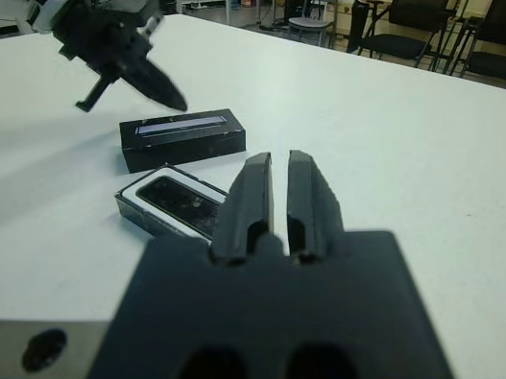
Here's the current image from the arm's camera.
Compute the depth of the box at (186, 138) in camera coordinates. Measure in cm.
27 centimetres.
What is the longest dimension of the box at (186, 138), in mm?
111 millimetres.
